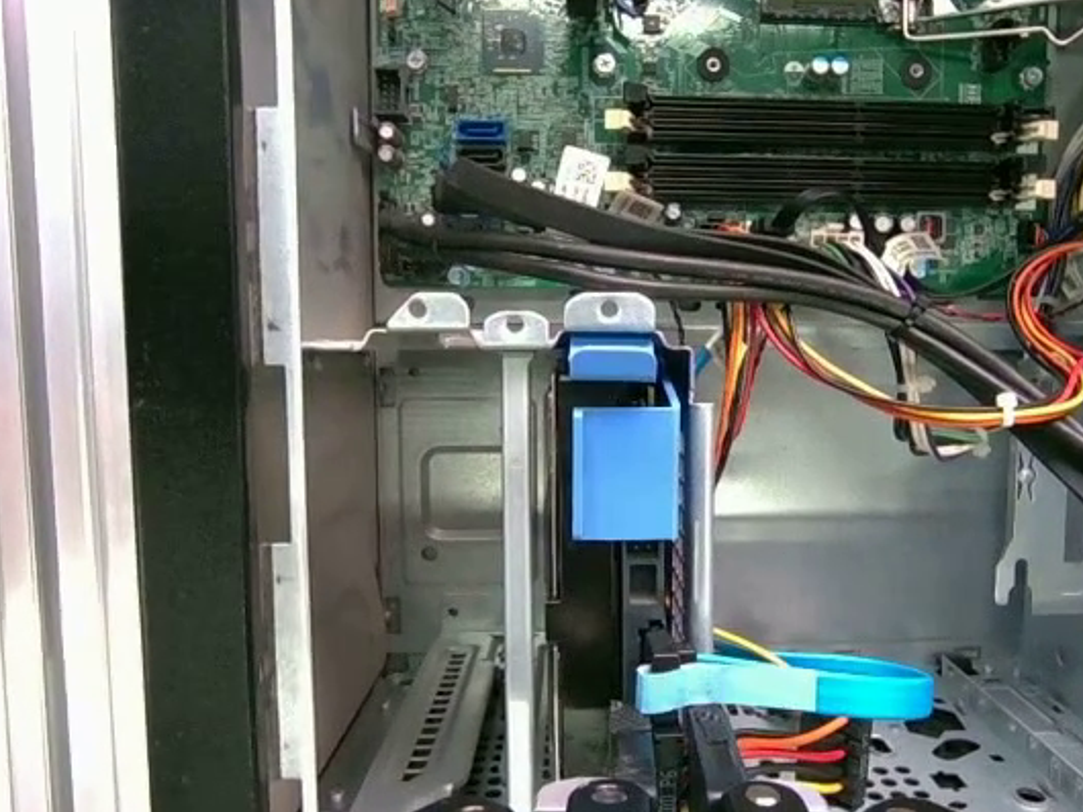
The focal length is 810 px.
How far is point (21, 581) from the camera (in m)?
0.31
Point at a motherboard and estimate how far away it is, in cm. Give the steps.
Location: (716, 54)
Endpoints: (374, 21), (1019, 117)
Size in pixels = sqrt((1019 - 374)**2 + (117 - 21)**2) = 652 px
Real size ~ 23.0 cm
Depth = focal length * real size / size in pixels = 810 * 23.0 / 652 = 28.6 cm
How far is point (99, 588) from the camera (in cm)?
31.1
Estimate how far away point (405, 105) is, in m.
0.28
